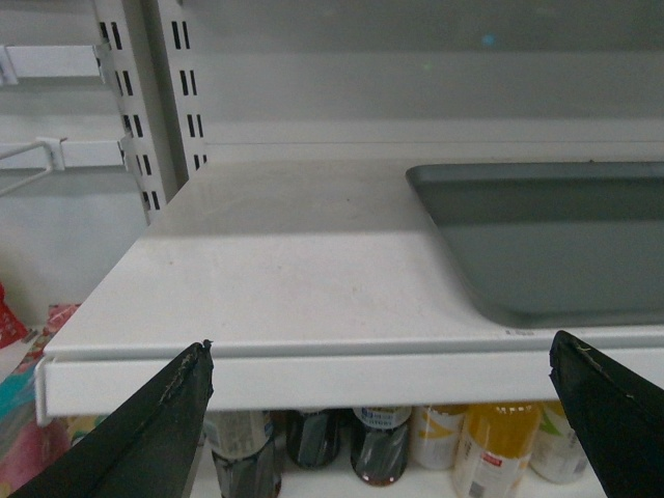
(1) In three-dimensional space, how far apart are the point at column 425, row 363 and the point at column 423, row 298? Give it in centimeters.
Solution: I'd say 5 cm.
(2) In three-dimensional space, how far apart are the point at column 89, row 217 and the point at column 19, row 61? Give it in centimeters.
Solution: I'd say 19 cm.
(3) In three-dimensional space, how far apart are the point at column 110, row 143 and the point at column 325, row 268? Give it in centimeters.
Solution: I'd say 34 cm.
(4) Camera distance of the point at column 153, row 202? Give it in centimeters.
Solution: 56 cm.
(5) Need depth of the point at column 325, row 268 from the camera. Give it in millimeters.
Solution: The camera is 303 mm from the point at column 325, row 268.
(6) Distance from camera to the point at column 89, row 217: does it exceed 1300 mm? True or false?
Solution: false
